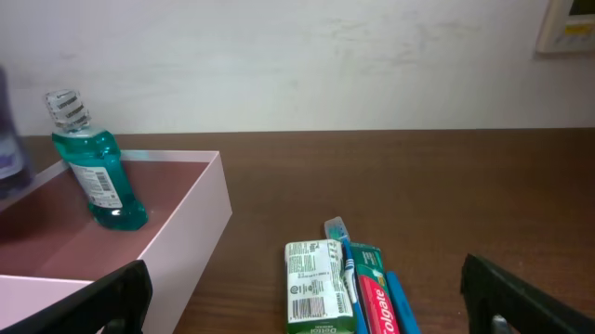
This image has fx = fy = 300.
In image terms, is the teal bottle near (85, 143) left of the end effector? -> yes
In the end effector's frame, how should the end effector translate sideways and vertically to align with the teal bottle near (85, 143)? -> 22.0 cm to the left, 3.7 cm down
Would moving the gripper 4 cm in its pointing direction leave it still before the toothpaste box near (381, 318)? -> yes
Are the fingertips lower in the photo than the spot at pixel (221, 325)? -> no
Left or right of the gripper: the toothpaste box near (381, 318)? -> right
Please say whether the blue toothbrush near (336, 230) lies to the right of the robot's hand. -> yes
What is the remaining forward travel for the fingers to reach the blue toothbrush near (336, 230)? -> 21.1 cm
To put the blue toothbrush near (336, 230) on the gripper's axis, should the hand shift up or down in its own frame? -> down
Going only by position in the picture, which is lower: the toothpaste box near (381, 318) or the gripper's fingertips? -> the toothpaste box near (381, 318)
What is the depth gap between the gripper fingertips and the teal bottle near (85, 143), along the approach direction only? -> 22.1 cm
